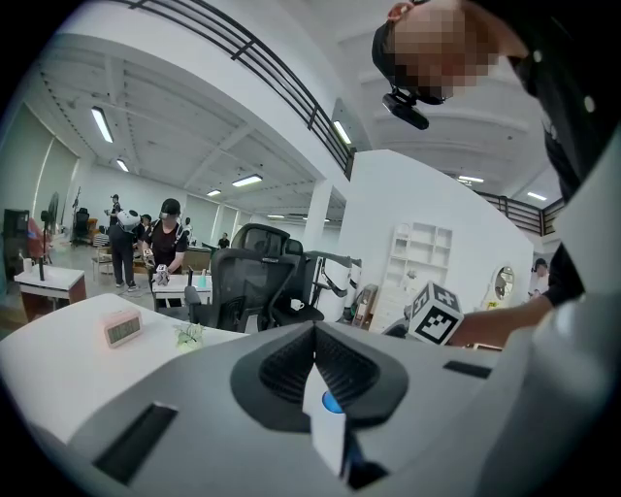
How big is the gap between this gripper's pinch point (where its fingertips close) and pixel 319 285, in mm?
1524

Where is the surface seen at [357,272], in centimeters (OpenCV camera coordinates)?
(81.5, 39.2, 241.8)

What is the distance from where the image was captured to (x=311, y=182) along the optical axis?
3.210m

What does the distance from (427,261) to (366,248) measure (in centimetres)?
109.9

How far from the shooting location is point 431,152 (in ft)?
13.127

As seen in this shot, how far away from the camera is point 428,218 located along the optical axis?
83.58 inches

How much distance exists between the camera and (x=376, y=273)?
2.497m

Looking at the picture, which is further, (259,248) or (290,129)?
(290,129)

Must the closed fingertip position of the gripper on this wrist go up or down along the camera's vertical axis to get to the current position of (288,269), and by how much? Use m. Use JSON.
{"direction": "down", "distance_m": 0.075}

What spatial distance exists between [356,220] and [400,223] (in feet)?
2.829

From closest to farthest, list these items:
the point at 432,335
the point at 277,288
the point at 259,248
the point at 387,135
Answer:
1. the point at 432,335
2. the point at 259,248
3. the point at 277,288
4. the point at 387,135

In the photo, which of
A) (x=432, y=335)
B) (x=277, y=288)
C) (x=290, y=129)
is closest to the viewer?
(x=432, y=335)

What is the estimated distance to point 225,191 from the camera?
15.048 ft

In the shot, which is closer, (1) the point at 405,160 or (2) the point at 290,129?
(2) the point at 290,129

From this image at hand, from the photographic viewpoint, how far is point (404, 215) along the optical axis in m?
2.364

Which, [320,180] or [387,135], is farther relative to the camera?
[387,135]

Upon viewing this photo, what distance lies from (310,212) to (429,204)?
217.0 centimetres

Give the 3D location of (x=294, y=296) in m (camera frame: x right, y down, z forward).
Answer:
(-0.183, 0.564, 1.693)

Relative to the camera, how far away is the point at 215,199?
4.759m

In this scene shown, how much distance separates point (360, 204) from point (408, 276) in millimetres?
1711

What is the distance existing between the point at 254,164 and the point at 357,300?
3284 millimetres

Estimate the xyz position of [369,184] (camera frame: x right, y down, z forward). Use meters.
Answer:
(1.263, -1.377, 2.848)

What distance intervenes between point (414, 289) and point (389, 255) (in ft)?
2.330

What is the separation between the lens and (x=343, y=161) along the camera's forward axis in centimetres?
317.4

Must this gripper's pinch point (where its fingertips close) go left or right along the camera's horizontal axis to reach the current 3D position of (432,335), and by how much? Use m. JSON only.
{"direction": "right", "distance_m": 0.172}

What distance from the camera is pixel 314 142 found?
1.915 metres

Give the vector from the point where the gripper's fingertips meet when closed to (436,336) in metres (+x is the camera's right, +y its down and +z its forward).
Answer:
(0.176, 0.074, 0.045)
